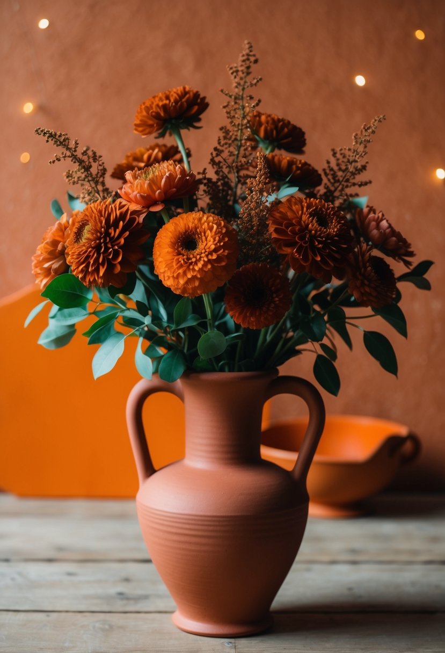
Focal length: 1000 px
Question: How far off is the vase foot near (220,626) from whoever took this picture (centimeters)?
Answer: The vase foot near (220,626) sits about 102.0 cm away.

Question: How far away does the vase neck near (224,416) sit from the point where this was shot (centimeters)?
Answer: Around 100.9 cm.

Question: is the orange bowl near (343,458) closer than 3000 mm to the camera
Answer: yes

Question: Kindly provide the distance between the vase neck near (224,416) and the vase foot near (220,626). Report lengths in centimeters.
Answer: Best guess: 21.6 cm.

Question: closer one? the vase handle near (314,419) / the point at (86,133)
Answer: The vase handle near (314,419) is the nearer one.

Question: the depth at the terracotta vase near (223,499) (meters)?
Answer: About 0.971 m from the camera.

